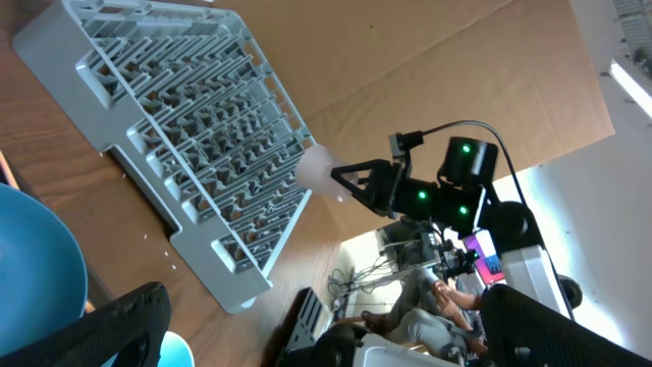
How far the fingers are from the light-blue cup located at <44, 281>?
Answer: 37.1 cm, roughly.
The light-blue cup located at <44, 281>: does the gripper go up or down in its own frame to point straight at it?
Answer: It's down in the gripper's frame.
